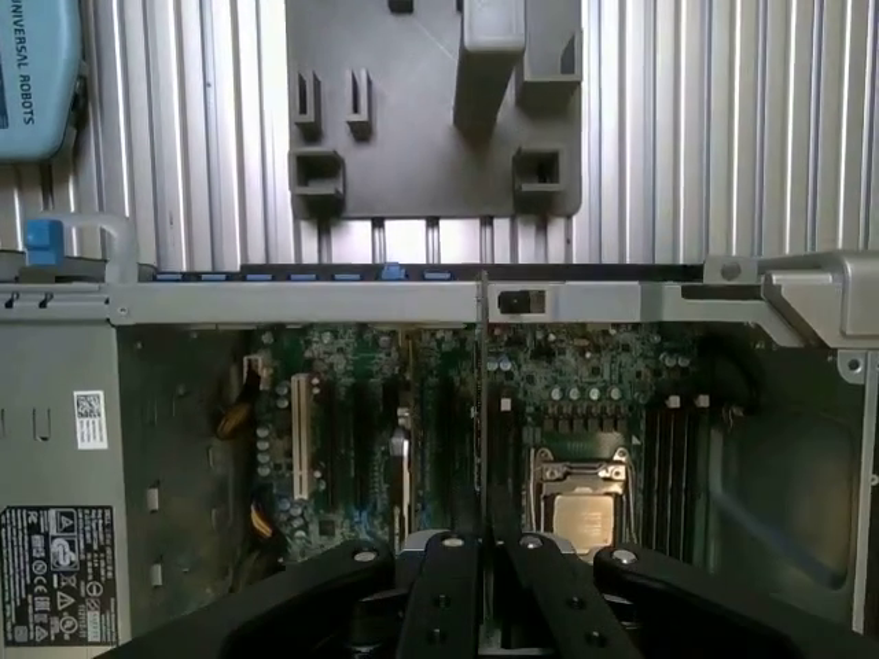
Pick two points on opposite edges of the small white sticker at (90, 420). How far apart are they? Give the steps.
Real size ≈ 2.6 cm
Edge pixels: (88, 391), (93, 450)
Size in pixels = √((93 − 88)² + (450 − 391)²) = 59 px
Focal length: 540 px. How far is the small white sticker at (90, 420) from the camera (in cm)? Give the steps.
Distance from the camera = focal length × real size ÷ size in pixels = 540 × 2.6 ÷ 59 = 23.8 cm
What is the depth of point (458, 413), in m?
0.382
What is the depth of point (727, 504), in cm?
36.5
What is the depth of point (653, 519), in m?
0.387
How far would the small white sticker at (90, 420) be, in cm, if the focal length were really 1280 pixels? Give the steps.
Distance from the camera = focal length × real size ÷ size in pixels = 1280 × 2.6 ÷ 59 = 56.4 cm
